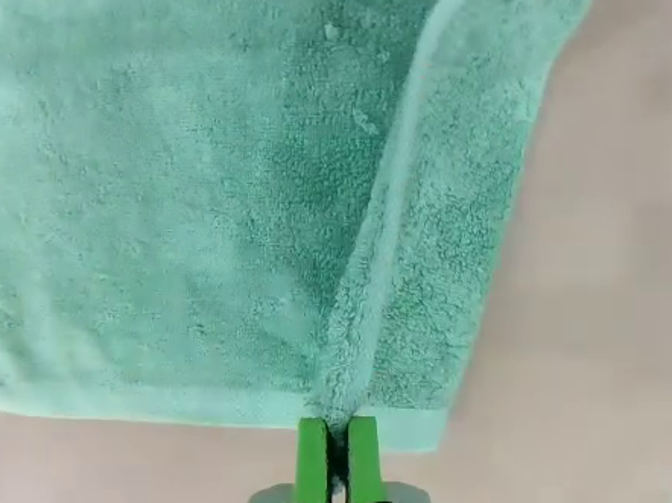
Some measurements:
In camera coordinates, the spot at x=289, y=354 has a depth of 238 millimeters.
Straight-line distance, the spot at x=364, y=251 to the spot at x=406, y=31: 93 millimeters.
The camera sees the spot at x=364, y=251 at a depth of 229 millimeters.
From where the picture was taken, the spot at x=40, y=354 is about 234 millimeters away.
